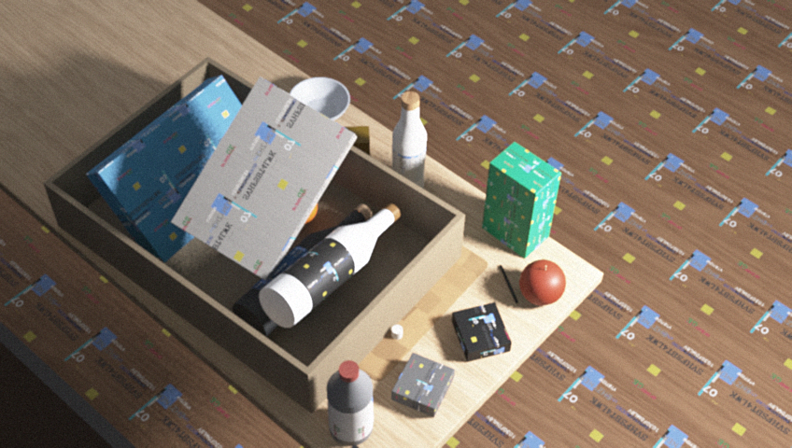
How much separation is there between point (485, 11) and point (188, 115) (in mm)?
2002

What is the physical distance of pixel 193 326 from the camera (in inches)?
76.55

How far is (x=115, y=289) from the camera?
3.13 m

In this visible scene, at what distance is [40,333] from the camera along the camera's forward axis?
3.04 meters

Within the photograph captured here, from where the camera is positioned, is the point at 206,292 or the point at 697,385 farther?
the point at 697,385

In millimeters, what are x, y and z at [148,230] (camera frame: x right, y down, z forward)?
(-419, 10, 1963)

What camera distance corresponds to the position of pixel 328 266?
6.094 feet

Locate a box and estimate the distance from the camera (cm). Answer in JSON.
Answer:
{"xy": [519, 200], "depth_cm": 194.4}

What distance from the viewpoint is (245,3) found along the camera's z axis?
3.84m

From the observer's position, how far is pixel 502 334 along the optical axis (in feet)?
6.27

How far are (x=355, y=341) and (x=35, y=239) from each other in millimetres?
1683

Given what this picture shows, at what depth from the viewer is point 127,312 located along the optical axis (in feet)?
10.12

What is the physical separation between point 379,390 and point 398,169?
0.42 m

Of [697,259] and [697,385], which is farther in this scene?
[697,259]

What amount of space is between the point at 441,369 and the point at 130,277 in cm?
56.4

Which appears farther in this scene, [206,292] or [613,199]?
[613,199]

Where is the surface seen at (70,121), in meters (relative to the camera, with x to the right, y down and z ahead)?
(-0.626, -0.197, 2.230)

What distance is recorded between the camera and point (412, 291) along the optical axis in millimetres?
1933
